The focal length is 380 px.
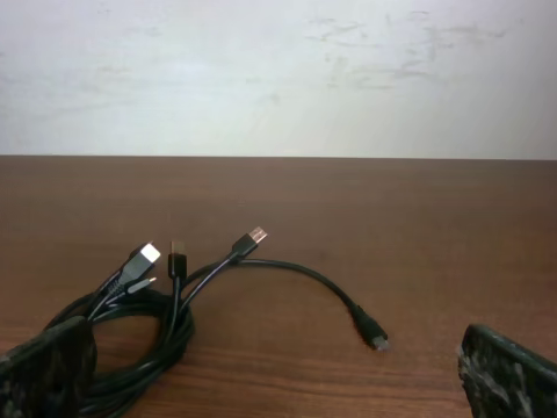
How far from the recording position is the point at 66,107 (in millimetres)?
629

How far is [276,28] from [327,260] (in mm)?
346

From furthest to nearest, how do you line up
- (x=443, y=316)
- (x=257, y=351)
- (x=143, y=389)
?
(x=443, y=316)
(x=257, y=351)
(x=143, y=389)

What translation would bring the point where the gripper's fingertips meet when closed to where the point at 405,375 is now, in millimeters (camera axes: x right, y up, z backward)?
(92, -86, -177)

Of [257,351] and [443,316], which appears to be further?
[443,316]

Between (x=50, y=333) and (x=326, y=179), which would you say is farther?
(x=326, y=179)

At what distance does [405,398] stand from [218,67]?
0.498 metres

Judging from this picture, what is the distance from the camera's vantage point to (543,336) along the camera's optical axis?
11.67 inches

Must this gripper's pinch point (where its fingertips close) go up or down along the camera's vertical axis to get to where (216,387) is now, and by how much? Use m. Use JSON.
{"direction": "down", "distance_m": 0.093}

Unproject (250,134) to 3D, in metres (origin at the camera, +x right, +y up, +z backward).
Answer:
(-0.046, 0.122, -0.616)

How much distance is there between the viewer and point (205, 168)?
0.601 meters

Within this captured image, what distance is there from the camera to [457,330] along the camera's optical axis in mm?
305

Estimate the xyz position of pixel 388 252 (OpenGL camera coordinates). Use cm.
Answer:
(11.6, -4.6, -39.7)

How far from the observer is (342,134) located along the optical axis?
1.965ft

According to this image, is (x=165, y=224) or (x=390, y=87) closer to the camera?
(x=165, y=224)

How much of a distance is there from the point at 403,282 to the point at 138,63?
49.8 centimetres

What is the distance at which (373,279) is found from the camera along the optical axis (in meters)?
0.362

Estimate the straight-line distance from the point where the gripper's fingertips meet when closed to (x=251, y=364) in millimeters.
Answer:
208

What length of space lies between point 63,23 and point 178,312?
50.7 cm

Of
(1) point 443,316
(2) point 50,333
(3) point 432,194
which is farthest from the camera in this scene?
(3) point 432,194

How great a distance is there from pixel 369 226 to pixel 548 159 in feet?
1.181

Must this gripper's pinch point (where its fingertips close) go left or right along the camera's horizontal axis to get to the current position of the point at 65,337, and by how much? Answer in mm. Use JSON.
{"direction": "left", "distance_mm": 46}

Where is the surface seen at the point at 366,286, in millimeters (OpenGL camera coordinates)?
(83, -73, -354)

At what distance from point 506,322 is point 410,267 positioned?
3.71 inches

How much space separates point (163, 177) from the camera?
58.1cm

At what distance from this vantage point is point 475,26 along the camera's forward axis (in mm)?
503

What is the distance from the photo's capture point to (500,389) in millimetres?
80
